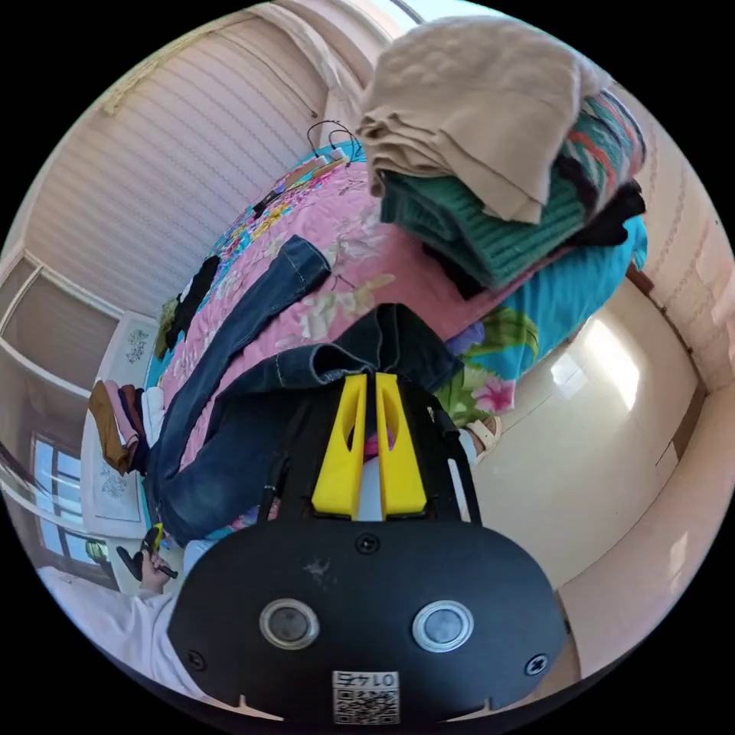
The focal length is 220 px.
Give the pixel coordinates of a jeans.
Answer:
(253, 398)

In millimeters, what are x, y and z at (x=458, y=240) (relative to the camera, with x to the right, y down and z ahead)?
(61, -92, 121)

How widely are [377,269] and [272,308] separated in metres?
0.186

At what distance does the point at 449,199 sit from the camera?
0.095 m

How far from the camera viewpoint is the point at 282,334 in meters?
0.304

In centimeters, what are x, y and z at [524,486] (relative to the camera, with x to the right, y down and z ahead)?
(43.2, 30.3, 45.5)

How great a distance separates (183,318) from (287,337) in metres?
0.906

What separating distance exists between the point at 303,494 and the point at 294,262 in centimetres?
40.6

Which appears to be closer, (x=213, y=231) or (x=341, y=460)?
(x=341, y=460)

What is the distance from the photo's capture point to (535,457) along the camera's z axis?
1.531ft

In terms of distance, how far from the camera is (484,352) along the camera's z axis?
178mm

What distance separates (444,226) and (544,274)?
13.2cm

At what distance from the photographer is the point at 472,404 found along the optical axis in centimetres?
22.1

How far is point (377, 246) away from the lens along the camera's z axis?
264 millimetres

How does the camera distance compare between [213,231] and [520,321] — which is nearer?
[520,321]

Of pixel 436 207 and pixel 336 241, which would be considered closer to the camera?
pixel 436 207

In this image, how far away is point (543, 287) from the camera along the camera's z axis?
0.158 m

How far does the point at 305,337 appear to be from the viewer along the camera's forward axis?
0.281 meters
